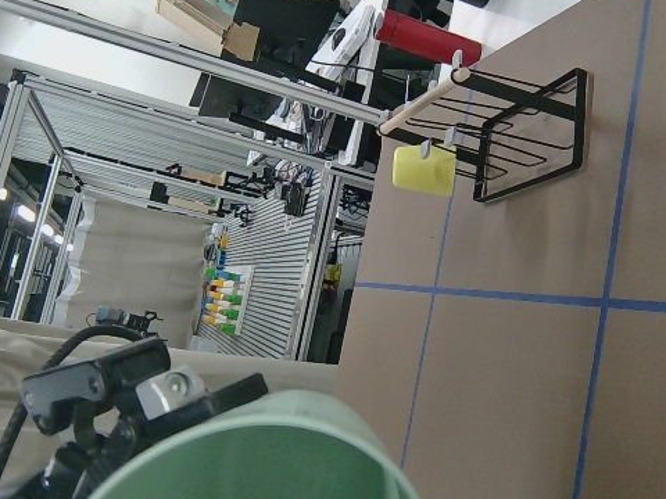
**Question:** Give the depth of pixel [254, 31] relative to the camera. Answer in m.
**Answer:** 2.127 m.

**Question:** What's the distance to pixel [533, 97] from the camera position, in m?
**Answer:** 0.763 m.

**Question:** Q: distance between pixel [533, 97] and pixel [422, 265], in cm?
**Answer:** 43.3 cm.

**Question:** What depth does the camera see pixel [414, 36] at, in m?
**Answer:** 1.288 m.

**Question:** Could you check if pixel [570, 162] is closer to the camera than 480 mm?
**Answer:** Nope.

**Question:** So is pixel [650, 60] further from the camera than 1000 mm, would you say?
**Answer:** Nope.

